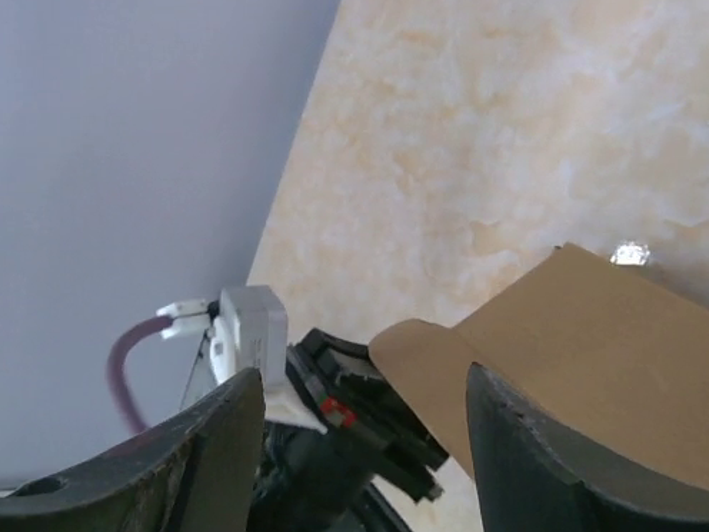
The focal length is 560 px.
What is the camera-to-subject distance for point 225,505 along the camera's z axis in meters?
0.104

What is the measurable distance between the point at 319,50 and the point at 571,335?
0.545 meters

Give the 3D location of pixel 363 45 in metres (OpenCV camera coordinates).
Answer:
(0.010, -0.228, 0.593)

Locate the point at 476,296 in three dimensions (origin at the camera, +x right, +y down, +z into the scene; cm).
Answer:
(9.6, 2.4, 43.6)

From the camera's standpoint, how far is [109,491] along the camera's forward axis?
69 mm

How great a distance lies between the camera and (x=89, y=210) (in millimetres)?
643

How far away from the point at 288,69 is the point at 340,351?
0.486m

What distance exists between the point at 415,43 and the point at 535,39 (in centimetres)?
13.7

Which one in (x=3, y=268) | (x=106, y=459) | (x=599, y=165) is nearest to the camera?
(x=106, y=459)

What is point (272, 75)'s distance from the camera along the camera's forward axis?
686 millimetres

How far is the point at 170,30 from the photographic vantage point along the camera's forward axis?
0.611 metres

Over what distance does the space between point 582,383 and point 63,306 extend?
2.019 ft

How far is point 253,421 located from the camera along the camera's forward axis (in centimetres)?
13.1

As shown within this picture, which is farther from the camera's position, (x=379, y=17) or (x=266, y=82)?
(x=266, y=82)

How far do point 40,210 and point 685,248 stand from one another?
61.0 cm

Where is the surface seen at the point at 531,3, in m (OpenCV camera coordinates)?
(0.135, -0.200, 0.432)

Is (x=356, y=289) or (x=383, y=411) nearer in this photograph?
(x=383, y=411)

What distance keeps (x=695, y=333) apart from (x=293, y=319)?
44.5 centimetres

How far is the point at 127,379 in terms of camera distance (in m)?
0.759

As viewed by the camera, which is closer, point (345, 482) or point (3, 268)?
point (345, 482)

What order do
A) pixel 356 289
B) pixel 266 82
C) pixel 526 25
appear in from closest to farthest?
1. pixel 526 25
2. pixel 356 289
3. pixel 266 82

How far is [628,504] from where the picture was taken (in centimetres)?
6.0

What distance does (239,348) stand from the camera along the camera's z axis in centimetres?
24.8
